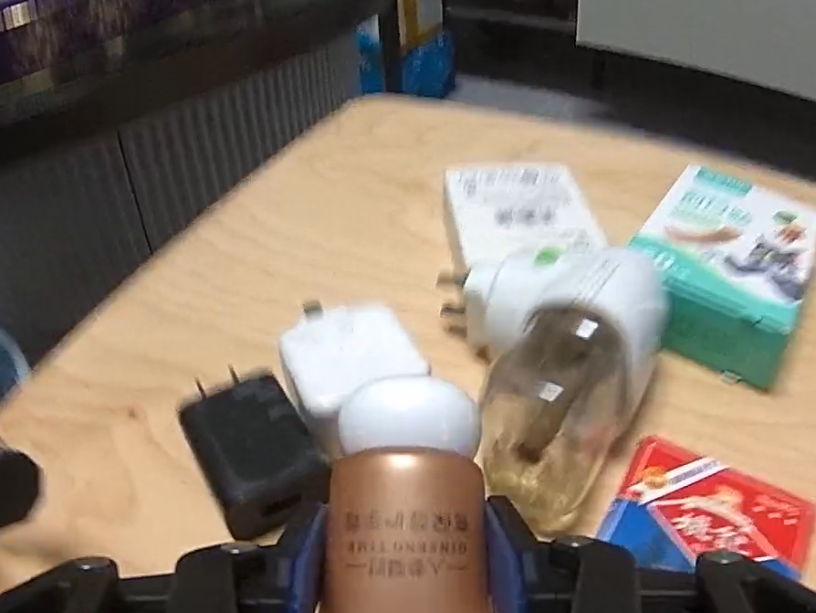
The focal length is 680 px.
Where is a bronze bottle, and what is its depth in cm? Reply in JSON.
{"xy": [403, 588], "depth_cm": 11.0}
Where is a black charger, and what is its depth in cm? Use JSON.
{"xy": [250, 452], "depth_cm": 18.5}
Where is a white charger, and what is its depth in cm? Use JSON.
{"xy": [346, 355], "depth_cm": 19.7}
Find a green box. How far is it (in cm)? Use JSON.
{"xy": [729, 269], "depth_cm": 22.0}
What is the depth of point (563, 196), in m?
0.27
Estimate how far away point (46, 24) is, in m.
0.32
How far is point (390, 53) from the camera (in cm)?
67.9
